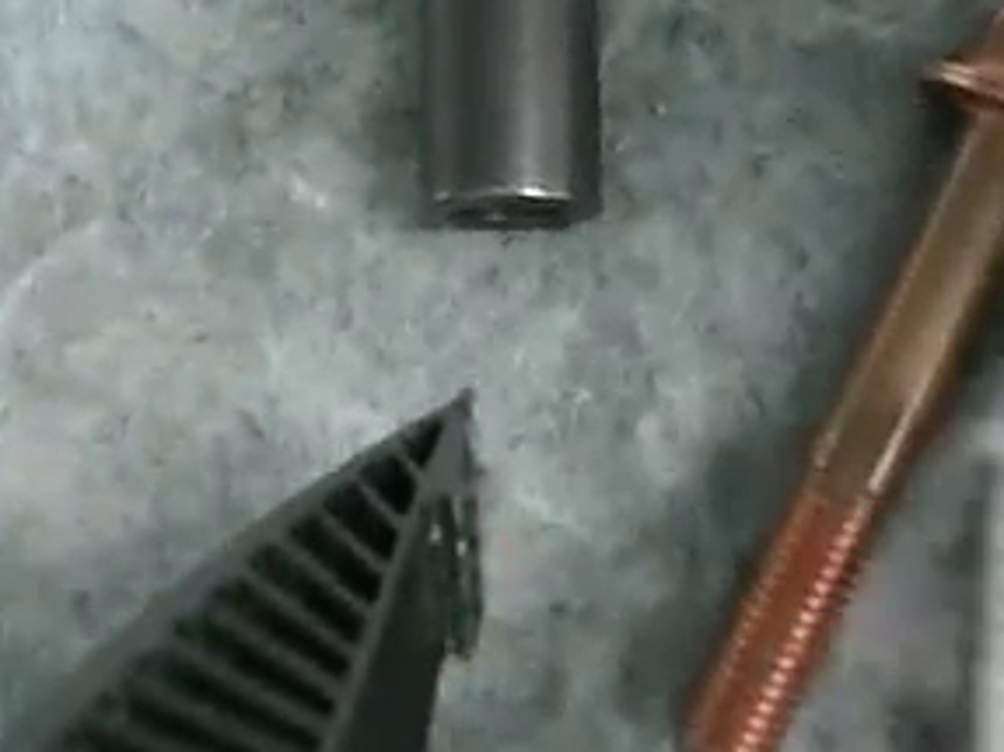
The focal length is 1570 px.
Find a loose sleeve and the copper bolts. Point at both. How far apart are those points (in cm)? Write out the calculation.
Loose sleeve: at (512, 43), depth ≈ 14.6 cm
Copper bolts: at (897, 382), depth ≈ 13.8 cm
Difference in the image plane ≈ 4.6 cm
Depth difference = 14.6 − 13.8 = 0.8 cm
Distance = √(difference in the image plane² + depth difference²) = √(4.6² + 0.8²) = 4.7 cm
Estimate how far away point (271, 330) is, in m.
0.159
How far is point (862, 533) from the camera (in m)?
0.138
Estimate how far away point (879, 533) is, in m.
0.140
